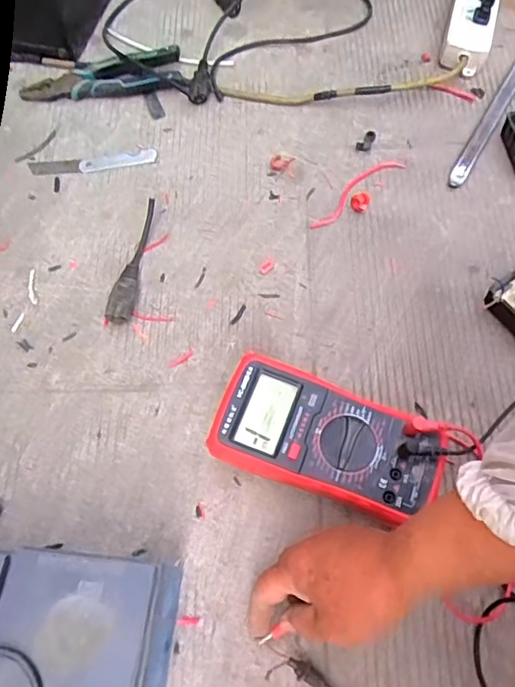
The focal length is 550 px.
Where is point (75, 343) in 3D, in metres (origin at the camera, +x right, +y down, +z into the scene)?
(-0.178, 0.000, 0.536)

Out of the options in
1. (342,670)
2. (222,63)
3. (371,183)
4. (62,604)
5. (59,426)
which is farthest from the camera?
(222,63)

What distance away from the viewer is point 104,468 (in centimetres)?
48.6

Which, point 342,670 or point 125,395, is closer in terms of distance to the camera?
point 342,670

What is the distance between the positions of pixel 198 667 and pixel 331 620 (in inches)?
5.46

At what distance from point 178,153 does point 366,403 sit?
1.208 feet

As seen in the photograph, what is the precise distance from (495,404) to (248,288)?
25.6cm

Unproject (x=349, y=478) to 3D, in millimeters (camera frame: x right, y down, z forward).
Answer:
(72, 106, 428)

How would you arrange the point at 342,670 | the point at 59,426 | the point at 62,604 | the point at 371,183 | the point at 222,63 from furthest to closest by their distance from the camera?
the point at 222,63, the point at 371,183, the point at 59,426, the point at 342,670, the point at 62,604

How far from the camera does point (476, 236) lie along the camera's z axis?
56.5 cm

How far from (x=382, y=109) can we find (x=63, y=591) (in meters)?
0.582

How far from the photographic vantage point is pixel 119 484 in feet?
1.574

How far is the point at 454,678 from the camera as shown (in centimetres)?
40.5

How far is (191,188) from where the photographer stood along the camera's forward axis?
2.002 ft

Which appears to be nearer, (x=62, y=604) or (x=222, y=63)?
(x=62, y=604)

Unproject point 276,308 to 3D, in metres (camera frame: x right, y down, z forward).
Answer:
(0.018, -0.035, 0.541)

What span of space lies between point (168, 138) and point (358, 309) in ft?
1.007

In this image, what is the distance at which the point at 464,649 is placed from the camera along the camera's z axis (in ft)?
1.341

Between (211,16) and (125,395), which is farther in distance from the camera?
(211,16)

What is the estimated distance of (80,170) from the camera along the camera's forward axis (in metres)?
0.625

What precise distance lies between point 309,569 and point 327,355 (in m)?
0.213

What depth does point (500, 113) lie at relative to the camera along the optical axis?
0.614m

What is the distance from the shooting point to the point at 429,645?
0.412m
